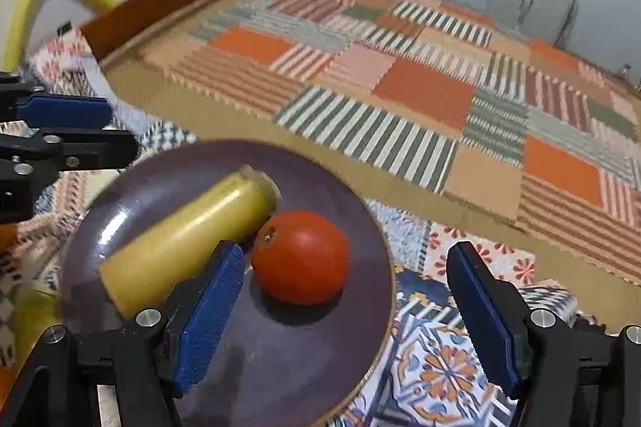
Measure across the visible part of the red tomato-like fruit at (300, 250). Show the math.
True size ≈ 4.7 cm
Endpoints: (300, 210), (300, 305)
Apparent size = 305 − 210 = 95 px
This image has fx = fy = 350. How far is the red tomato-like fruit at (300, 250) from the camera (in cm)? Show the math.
Distance from the camera = focal length × true size / apparent size = 350 × 4.7 / 95 = 17.3 cm
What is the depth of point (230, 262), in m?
0.10
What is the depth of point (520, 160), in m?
0.57
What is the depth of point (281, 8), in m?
0.87
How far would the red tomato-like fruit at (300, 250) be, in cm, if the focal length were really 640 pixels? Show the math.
Distance from the camera = focal length × true size / apparent size = 640 × 4.7 / 95 = 31.7 cm
